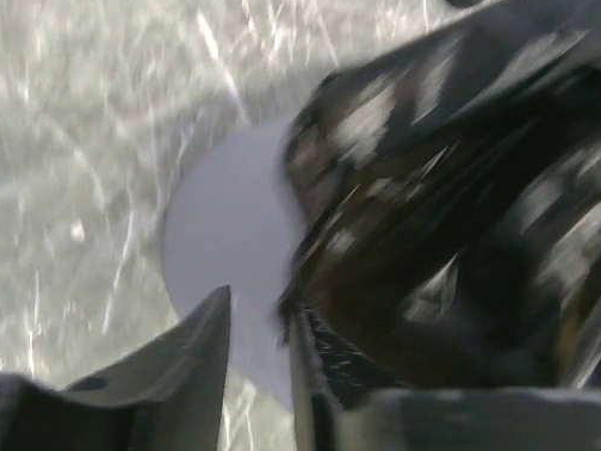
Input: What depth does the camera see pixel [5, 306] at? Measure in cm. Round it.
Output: About 26 centimeters.
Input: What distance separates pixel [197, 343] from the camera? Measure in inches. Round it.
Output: Roughly 4 inches from the viewpoint.
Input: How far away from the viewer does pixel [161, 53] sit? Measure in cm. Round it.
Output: Around 31 centimeters.
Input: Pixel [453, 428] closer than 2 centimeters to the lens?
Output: no
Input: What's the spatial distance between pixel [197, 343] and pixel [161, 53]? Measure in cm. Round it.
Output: That's roughly 26 centimeters.
